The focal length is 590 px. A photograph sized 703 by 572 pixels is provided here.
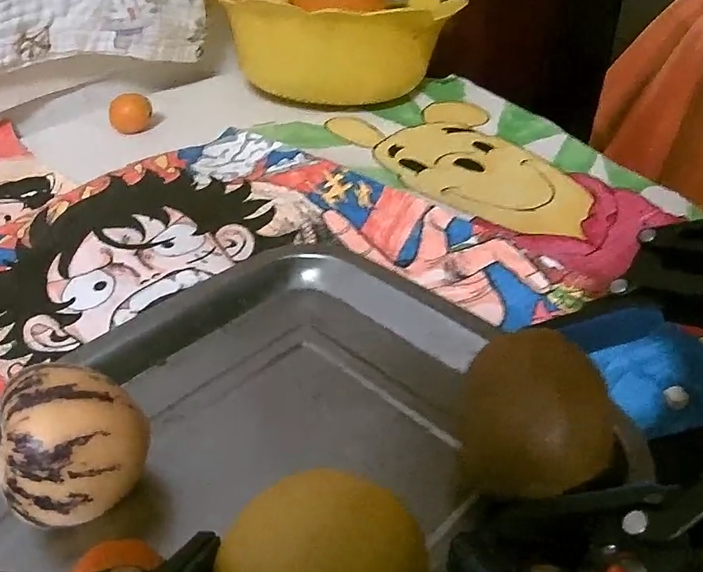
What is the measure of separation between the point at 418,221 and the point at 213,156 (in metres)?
0.170

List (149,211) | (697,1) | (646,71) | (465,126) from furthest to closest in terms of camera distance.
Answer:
(646,71) > (697,1) > (465,126) > (149,211)

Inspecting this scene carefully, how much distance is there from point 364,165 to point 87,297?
210 mm

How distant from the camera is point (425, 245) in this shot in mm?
297

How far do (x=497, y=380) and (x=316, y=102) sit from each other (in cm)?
36.4

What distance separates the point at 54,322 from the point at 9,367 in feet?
0.111

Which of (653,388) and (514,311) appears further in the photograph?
(514,311)

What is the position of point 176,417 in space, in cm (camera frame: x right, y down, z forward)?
(-6.7, 4.9, 21.1)

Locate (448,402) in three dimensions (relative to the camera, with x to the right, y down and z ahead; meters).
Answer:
(0.039, 0.046, 0.228)

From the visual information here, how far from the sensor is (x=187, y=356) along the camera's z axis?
237 millimetres

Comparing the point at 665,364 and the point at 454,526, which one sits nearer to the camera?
the point at 454,526

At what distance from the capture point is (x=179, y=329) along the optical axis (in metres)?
0.243

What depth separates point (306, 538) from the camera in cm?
11.7

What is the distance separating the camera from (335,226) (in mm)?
321

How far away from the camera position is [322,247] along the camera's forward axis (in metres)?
0.287

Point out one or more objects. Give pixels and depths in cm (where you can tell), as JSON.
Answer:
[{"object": "small orange fruit", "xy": [114, 557]}, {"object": "yellow bowl", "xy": [334, 47], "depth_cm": 42.9}, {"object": "metal tray", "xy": [298, 314], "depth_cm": 26.4}, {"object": "striped pepino melon", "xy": [67, 443], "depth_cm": 14.6}]

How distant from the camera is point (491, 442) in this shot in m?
0.170

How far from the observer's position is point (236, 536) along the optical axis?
12.3 cm
